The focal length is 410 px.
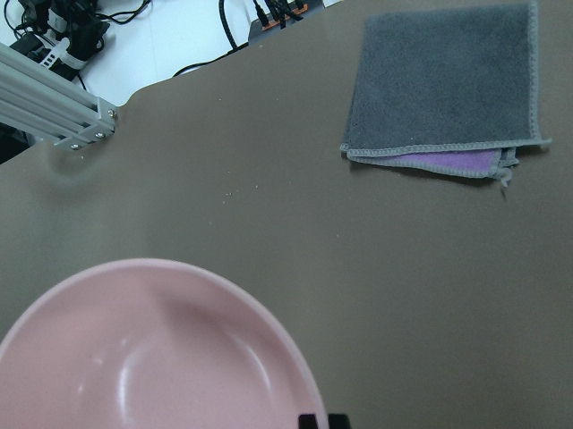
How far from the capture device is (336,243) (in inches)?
12.60

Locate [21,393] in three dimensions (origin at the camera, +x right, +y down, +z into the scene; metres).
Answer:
(-0.107, 0.073, 0.165)

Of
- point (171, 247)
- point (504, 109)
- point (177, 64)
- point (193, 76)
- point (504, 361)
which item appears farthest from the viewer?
point (177, 64)

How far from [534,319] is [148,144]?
1.172ft

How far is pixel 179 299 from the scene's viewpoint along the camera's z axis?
0.183 meters

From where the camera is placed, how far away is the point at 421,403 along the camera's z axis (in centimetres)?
27.6

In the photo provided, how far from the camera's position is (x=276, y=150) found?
0.356 meters

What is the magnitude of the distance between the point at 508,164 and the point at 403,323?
130 mm

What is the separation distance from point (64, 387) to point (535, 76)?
1.085 feet

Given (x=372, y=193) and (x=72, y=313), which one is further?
(x=372, y=193)

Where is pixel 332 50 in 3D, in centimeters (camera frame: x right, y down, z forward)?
(3.8, -13.9, 35.3)

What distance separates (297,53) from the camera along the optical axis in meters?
0.366

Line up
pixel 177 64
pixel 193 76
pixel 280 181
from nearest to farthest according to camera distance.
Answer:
1. pixel 280 181
2. pixel 193 76
3. pixel 177 64

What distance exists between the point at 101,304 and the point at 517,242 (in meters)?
0.251

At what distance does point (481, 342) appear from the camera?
0.270 m

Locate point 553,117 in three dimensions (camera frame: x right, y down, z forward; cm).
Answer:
(18.0, -6.5, 27.9)

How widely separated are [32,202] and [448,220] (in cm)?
43.3

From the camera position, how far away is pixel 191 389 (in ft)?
0.601

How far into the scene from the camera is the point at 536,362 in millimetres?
256

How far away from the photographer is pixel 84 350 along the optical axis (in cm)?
18.0

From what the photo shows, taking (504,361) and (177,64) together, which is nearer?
(504,361)

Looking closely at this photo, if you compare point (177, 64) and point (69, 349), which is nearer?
point (69, 349)

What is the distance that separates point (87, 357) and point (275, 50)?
297mm
